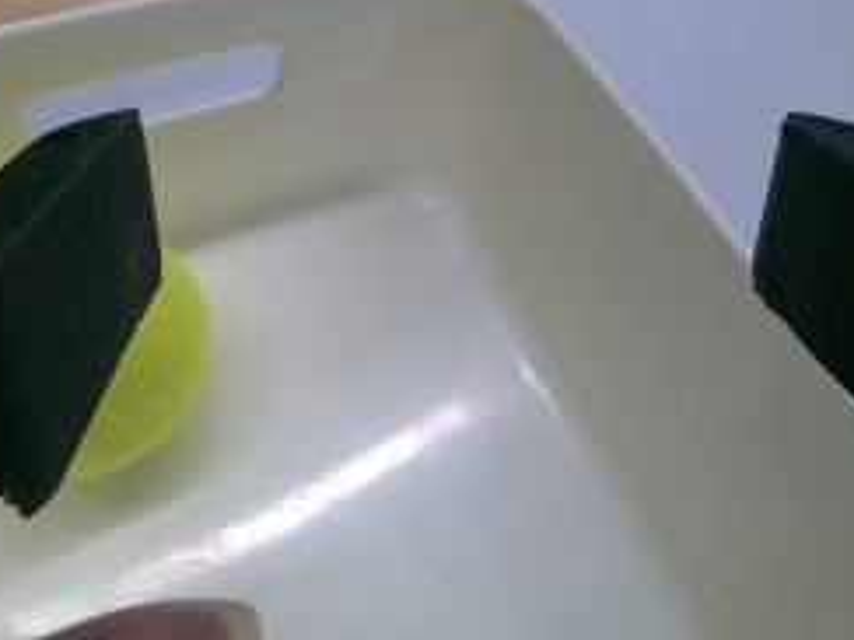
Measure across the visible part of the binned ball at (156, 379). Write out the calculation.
Actual size ≈ 5.0 cm
Edges: (117, 471), (198, 284)
Size in the image = √((198 − 117)² + (471 − 284)²) = 204 px
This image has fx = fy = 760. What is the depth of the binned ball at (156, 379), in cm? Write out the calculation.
Distance from the camera = focal length × actual size / size in the image = 760 × 5.0 / 204 = 18.6 cm
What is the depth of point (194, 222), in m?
0.249
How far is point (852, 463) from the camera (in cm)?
15.4
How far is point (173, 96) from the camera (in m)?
0.285
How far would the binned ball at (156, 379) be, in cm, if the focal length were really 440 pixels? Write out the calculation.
Distance from the camera = focal length × actual size / size in the image = 440 × 5.0 / 204 = 10.8 cm
